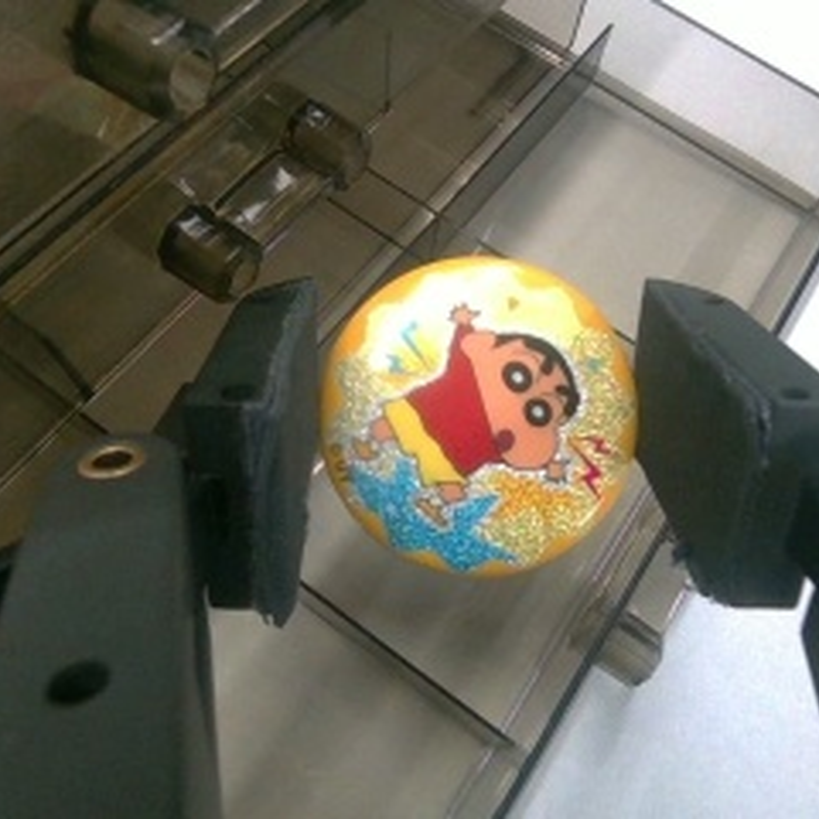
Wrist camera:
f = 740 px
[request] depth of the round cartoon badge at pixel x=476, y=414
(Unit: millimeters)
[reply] 91 mm
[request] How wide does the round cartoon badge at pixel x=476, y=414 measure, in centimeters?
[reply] 3.9 cm
